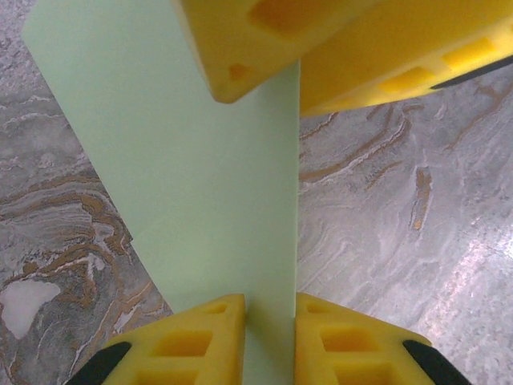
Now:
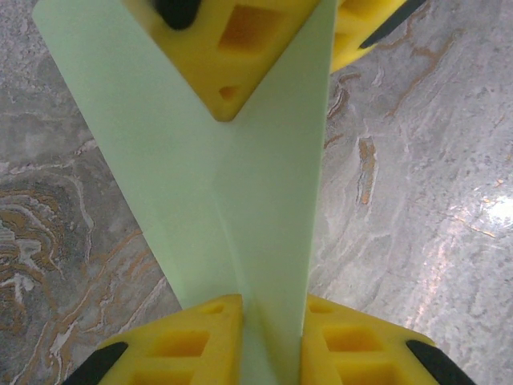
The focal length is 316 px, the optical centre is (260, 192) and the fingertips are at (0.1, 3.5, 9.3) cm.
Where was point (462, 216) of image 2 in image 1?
[511, 253]
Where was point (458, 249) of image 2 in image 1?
[504, 285]
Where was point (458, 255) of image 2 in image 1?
[504, 290]
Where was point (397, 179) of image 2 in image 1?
[451, 210]
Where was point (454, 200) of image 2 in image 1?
[504, 236]
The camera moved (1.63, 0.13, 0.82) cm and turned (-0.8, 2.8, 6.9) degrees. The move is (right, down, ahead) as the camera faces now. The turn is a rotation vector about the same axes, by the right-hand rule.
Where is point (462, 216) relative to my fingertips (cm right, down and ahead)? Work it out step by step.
Same point in image 1: (511, 253)
Lens distortion: small
Corrected for the turn = (511, 253) rotated by (0.8, -2.8, -6.9) degrees = (491, 218)
Disparity in x = 491 - 462 = 29 px
Pixels from centre = 491 - 260 = 231 px
Depth = (focal length * move right - pixels from centre * move ahead) / disparity = (316 * 1.63 - 231 * 0.82) / 29 = (515.08 - 189.42) / 29 = 325.66 / 29 = 11.2 cm
Right of the camera = (x - centre x) * depth / focal length = (462 - 260) * 11.2 / 316 = 7.2 cm
Down from the camera = (y - centre y) * depth / focal length = (216 - 192) * 11.2 / 316 = 0.9 cm
From the fingertips = (right, down, depth) - fingertips = (7.2, 0.9, 11.2) - (0.1, 3.5, 9.3) = (7.1, -2.6, 1.9) cm
Between the fingers? no
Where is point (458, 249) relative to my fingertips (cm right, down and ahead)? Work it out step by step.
Same point in image 1: (504, 285)
Lens distortion: small
Corrected for the turn = (504, 285) rotated by (0.8, -2.8, -6.9) degrees = (488, 249)
Disparity in x = 488 - 458 = 30 px
Pixels from centre = 488 - 260 = 228 px
Depth = (focal length * move right - pixels from centre * move ahead) / disparity = (316 * 1.63 - 228 * 0.82) / 30 = (515.08 - 186.96) / 30 = 328.12 / 30 = 10.9 cm
Right of the camera = (x - centre x) * depth / focal length = (458 - 260) * 10.9 / 316 = 6.8 cm
Down from the camera = (y - centre y) * depth / focal length = (249 - 192) * 10.9 / 316 = 2.0 cm
From the fingertips = (right, down, depth) - fingertips = (6.8, 2.0, 10.9) - (0.1, 3.5, 9.3) = (6.7, -1.5, 1.6) cm
Between the fingers? no
